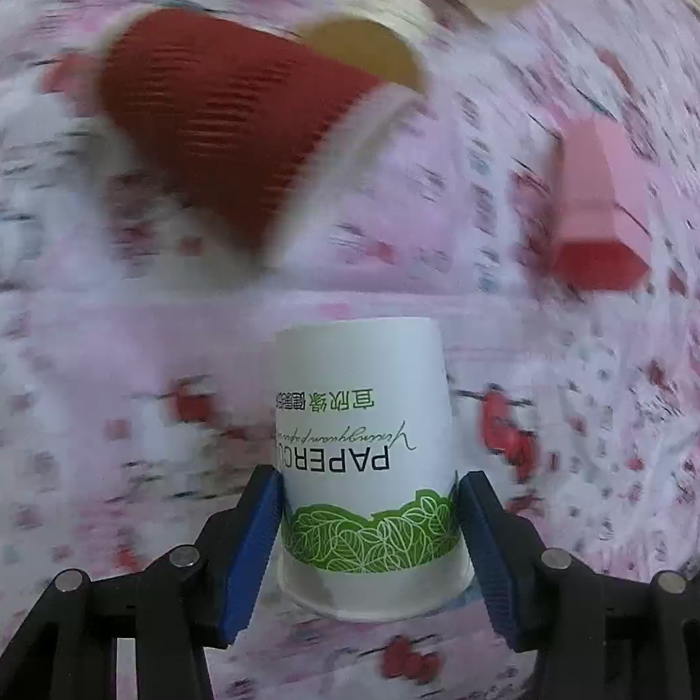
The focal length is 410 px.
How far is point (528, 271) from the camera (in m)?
0.230
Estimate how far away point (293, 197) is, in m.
0.111
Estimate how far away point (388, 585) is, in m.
0.100
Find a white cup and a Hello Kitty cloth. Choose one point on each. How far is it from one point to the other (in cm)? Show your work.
White cup: at (372, 541), depth ≈ 10.0 cm
Hello Kitty cloth: at (64, 352), depth ≈ 13.9 cm
Difference across the image ≈ 14.0 cm
Depth difference = 13.9 − 10.0 = 3.9 cm
Total distance = √(difference across the image² + depth difference²) = √(14.0² + 3.9²) = 14.5 cm
